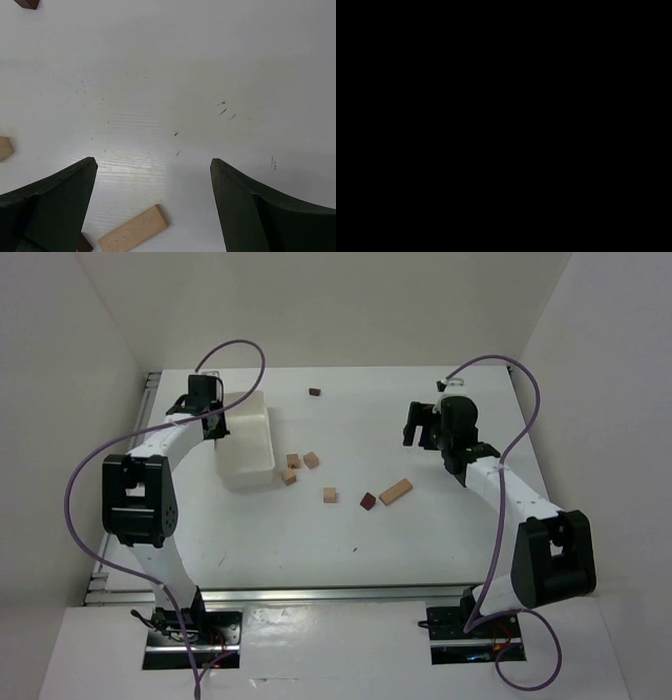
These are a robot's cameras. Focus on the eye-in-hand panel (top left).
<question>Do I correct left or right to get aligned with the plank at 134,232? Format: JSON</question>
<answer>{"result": "left"}</answer>
